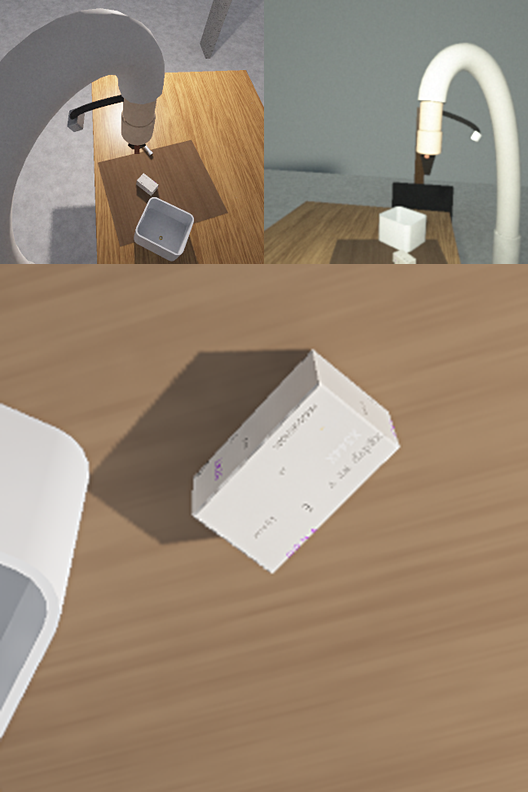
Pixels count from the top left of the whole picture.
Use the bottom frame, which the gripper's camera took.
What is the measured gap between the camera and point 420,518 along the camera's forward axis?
16.58 inches

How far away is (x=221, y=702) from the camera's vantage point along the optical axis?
0.457 meters

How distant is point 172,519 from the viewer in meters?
0.418

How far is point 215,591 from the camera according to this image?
43.3cm

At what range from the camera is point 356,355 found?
391 mm

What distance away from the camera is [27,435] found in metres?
0.385

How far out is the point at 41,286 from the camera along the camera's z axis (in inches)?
14.78

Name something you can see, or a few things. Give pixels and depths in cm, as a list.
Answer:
- box [293, 462]: 37.7 cm

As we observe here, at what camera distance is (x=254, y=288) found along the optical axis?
378mm
